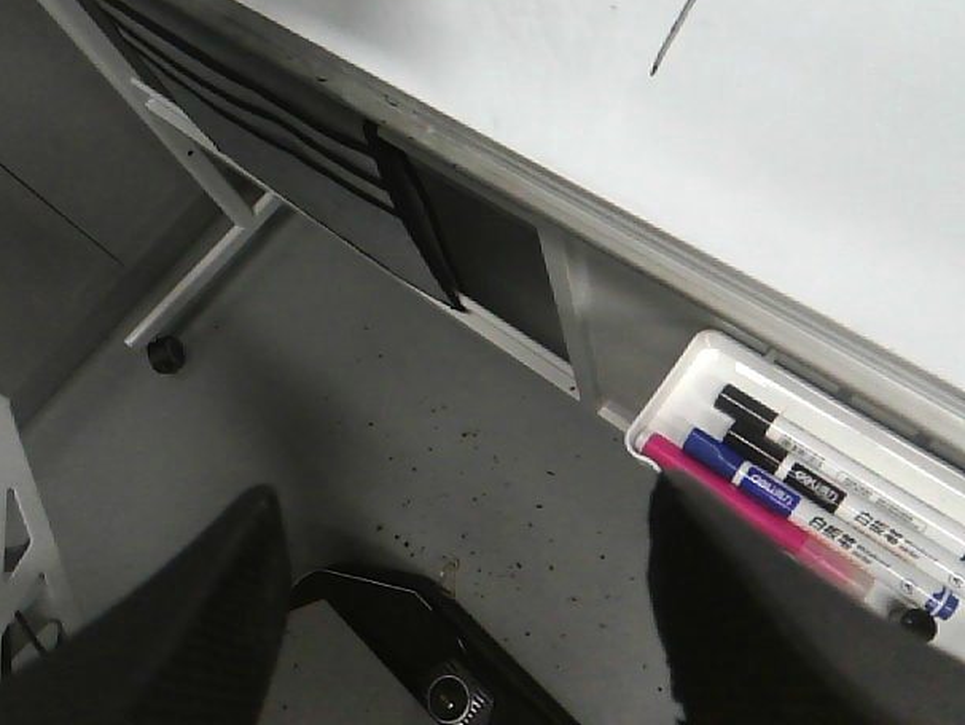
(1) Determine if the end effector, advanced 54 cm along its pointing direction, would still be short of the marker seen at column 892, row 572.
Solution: no
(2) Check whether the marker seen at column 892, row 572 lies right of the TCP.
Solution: yes
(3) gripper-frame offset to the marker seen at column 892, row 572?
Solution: 21.3 cm right; 17.7 cm down; 21.6 cm forward
